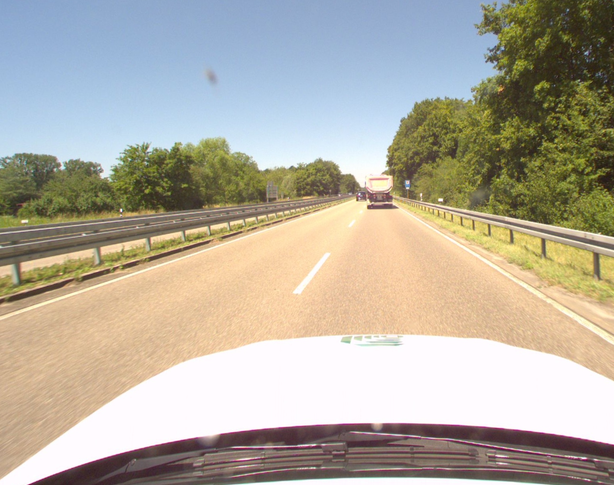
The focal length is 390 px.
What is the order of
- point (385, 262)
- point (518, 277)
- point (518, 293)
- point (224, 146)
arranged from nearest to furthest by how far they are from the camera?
point (518, 293) → point (518, 277) → point (385, 262) → point (224, 146)

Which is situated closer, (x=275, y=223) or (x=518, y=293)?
(x=518, y=293)

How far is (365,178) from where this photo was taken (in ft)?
136

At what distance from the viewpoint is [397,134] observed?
58929 millimetres

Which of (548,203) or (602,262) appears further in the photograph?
(548,203)

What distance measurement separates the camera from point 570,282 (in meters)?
5.43

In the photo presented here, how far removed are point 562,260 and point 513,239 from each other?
3.16 m

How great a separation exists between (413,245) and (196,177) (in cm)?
4600

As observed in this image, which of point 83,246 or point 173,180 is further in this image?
point 173,180

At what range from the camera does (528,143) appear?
13.2 m

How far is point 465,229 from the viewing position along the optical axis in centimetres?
1294

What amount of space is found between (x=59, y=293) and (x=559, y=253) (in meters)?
9.97

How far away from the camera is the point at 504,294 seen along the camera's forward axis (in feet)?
17.3

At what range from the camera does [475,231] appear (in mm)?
12385

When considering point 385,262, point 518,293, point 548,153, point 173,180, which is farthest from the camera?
point 173,180

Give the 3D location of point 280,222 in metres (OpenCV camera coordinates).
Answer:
(-1.30, -1.11, 21.39)

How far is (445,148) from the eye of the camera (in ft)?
143

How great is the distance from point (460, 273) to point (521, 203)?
10.4 metres

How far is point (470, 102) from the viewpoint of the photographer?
21.8 m

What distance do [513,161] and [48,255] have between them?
15710mm

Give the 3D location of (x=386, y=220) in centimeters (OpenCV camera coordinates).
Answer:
(439, -117, 2052)

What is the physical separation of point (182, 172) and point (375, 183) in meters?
24.7

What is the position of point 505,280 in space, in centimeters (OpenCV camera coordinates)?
(332, 63, 611)
